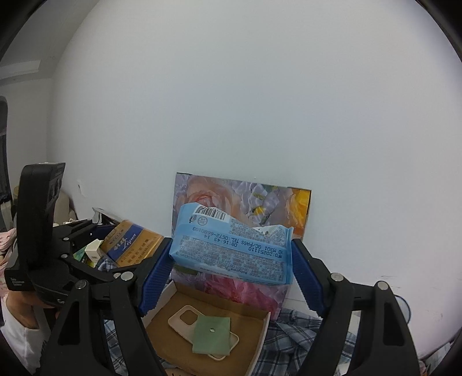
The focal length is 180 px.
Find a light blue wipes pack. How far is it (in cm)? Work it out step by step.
Location: (231, 248)
Opposite edges: (227, 277), (240, 221)
Apparent span = √((240 − 227)² + (277 − 221)²) = 57 px
Actual span ≈ 3.2 cm
Distance from the camera = focal length × actual span / apparent span = 180 × 3.2 / 57 = 10.1 cm
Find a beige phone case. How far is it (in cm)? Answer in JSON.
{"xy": [182, 318], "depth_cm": 31.2}
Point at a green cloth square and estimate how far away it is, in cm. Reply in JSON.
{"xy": [212, 334], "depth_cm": 26.6}
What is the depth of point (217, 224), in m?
0.099
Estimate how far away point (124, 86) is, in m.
0.448
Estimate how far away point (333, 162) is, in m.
0.276
